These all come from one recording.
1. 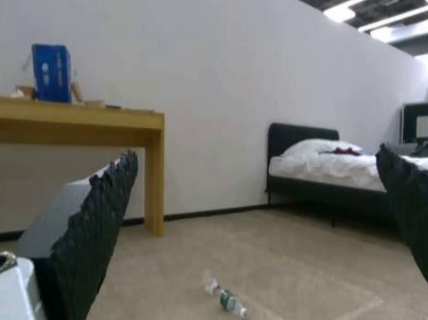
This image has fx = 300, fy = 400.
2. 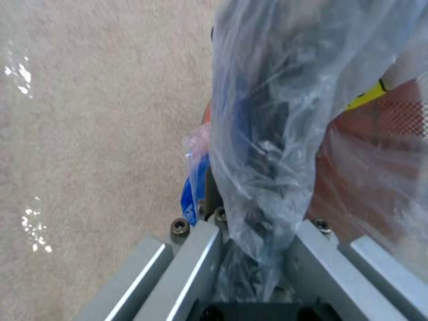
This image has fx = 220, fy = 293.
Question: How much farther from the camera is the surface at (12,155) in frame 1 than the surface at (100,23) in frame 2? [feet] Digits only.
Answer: 6.6

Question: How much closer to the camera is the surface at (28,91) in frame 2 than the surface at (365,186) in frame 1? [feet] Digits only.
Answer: 7.2

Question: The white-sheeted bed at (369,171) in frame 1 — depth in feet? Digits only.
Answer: 8.3

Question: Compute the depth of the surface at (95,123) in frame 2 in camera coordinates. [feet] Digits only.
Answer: 1.3

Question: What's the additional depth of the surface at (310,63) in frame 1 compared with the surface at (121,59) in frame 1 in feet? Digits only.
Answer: 4.4

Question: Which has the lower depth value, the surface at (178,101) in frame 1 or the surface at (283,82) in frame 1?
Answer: surface at (178,101) in frame 1

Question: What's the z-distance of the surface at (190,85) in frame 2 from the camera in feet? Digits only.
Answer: 1.3

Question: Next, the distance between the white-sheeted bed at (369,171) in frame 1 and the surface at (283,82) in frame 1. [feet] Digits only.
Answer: 5.2

